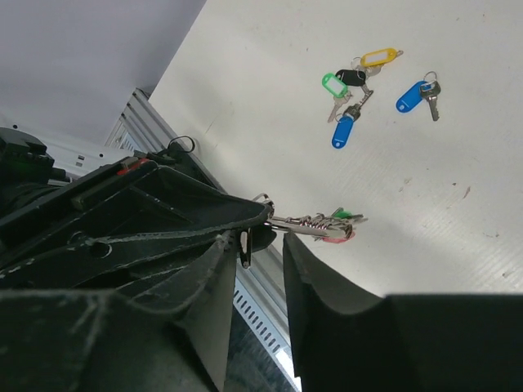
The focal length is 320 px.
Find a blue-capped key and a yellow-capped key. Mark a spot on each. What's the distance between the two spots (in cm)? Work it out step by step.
Blue-capped key: pixel (346, 122), depth: about 46.1 cm
Yellow-capped key: pixel (384, 56), depth: about 44.1 cm
Gap across the image: about 10.1 cm
Depth gap = 46.1 - 44.1 = 2.0 cm
Distance = sqrt(gap across the image^2 + depth gap^2) = sqrt(10.1^2 + 2.0^2) = 10.3 cm
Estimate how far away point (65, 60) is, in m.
0.627
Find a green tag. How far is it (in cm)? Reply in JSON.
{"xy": [335, 86], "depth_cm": 47.5}
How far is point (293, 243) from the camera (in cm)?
12.2
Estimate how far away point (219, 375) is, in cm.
8.8
